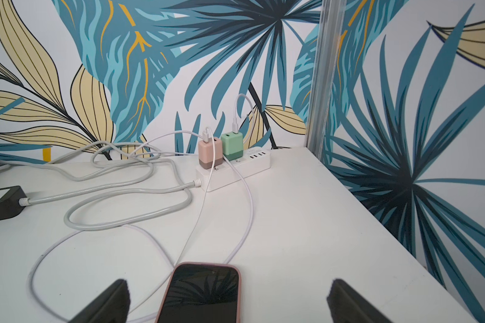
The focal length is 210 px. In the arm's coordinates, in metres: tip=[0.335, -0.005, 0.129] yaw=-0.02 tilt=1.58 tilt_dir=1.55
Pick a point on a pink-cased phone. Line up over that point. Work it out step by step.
Pink-cased phone: at (202, 308)
Where the gripper would land: below the image
Error right in the image ~ -0.030 m
Error up in the image ~ 0.061 m
Image right, in the arm's axes = (cos(yaw), sin(yaw)) = (cos(-0.02), sin(-0.02)) = (1.000, -0.020)
Image up, in the arm's axes = (-sin(yaw), cos(yaw)) = (0.020, 1.000)
Move = error right * image right + error up * image up = -0.030 * (1.000, -0.020) + 0.061 * (0.020, 1.000) = (-0.029, 0.062) m
New position = tip + move = (0.335, -0.005) + (-0.029, 0.062) = (0.306, 0.057) m
Length of the move = sqrt((-0.029)**2 + 0.062**2) = 0.068 m
Lined up before the move (within 0.02 m)? 0.068 >= 0.02, so no
